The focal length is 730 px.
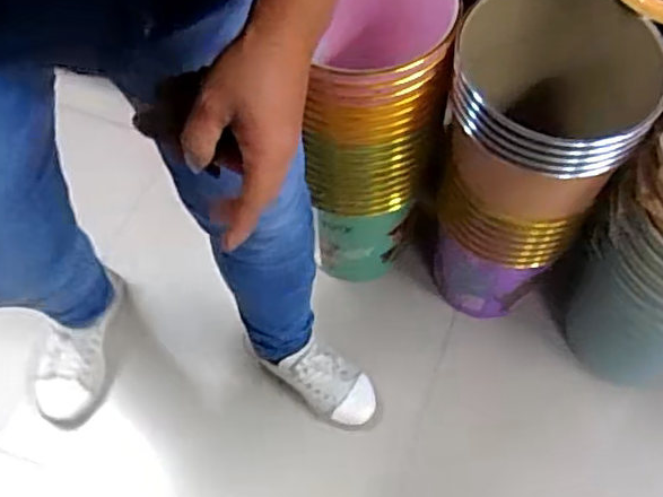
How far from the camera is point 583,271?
106.5 cm

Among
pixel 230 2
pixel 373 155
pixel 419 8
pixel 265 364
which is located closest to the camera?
pixel 230 2

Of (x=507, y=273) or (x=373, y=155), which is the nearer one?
(x=373, y=155)

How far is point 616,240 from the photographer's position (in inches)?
35.80

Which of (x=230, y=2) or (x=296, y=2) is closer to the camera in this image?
(x=296, y=2)

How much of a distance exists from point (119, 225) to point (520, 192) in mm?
749

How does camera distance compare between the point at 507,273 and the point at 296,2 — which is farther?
the point at 507,273

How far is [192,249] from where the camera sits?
1.34m

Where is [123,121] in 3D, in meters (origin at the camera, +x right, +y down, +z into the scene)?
(-0.382, -0.238, 1.390)

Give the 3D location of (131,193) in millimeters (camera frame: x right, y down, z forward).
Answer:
(-358, -101, 1355)

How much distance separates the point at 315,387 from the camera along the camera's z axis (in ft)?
3.65

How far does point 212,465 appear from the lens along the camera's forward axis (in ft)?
3.93

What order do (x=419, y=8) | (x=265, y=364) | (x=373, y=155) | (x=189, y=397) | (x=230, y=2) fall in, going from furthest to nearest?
(x=189, y=397) → (x=265, y=364) → (x=373, y=155) → (x=419, y=8) → (x=230, y=2)

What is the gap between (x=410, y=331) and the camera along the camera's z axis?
49.43 inches

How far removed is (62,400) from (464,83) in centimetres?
74.5

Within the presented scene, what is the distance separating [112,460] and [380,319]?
0.48m

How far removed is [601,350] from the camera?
1.03 metres

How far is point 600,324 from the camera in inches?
39.86

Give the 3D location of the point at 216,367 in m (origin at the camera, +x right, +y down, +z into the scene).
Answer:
(-0.193, 0.203, 1.273)

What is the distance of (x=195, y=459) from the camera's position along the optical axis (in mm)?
1202

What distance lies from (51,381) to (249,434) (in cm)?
31.7

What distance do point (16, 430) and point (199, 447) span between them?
0.27 m

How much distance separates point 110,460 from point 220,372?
0.22 meters
